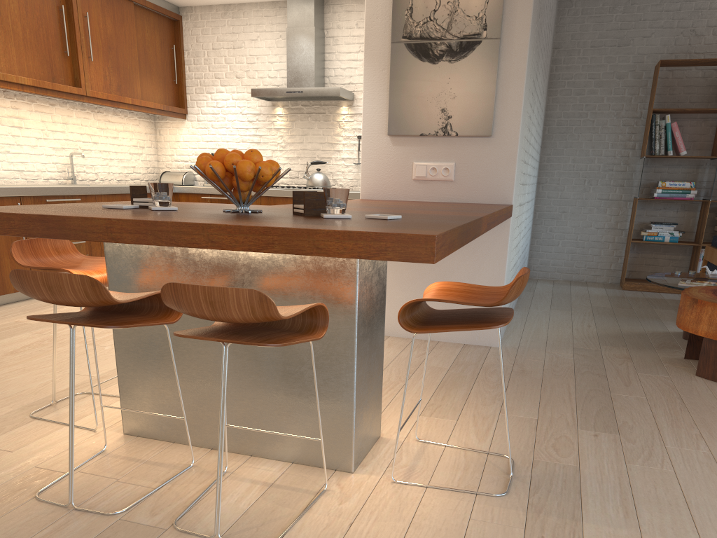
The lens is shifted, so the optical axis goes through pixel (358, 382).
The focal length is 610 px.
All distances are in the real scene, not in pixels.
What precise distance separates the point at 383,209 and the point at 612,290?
444cm

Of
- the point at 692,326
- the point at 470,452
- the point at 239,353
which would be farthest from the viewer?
the point at 692,326

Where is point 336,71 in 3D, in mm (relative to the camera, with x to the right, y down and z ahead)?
(-235, -3312, 6502)

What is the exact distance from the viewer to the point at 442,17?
3590 millimetres

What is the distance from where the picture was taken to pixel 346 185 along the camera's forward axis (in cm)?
683

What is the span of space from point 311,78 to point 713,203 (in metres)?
4.36

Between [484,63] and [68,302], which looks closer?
[68,302]

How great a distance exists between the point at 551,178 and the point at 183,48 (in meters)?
4.39

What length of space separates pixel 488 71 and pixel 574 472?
8.24 ft

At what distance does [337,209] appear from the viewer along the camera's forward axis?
2.06 m

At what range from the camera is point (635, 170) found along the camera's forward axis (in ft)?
21.2

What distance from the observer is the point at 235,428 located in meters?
2.39

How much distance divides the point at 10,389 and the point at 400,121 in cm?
273

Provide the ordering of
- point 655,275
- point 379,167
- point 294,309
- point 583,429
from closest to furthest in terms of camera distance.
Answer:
point 294,309
point 583,429
point 379,167
point 655,275

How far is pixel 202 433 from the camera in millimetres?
2446

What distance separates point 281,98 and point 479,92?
143 inches

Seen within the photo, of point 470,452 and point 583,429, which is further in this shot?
point 583,429

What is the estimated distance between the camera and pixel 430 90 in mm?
3725

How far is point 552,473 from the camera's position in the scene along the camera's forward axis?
7.65 feet

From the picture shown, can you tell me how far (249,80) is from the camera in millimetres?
6815

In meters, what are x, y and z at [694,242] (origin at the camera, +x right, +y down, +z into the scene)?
(3.50, -1.47, 6.36)

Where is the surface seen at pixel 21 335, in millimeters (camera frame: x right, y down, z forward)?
(-2241, -312, 4057)
